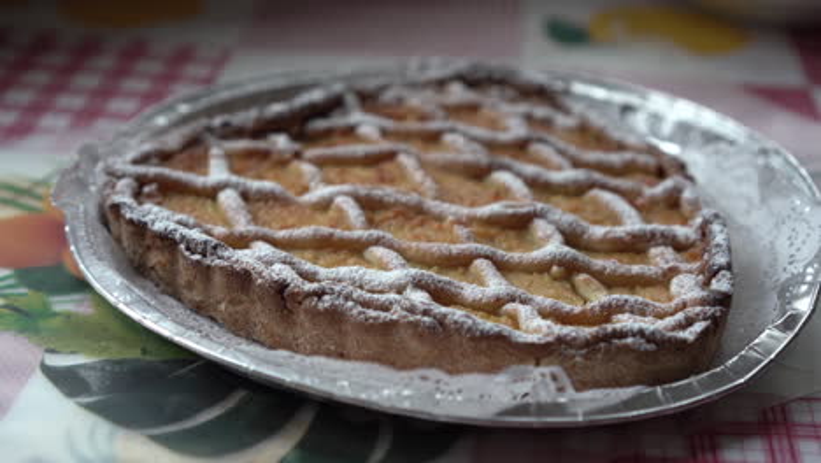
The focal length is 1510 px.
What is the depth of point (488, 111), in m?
0.707
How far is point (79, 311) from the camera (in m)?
0.602
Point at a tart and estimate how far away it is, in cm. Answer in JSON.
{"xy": [434, 228], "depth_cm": 60.8}
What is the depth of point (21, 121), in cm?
75.0
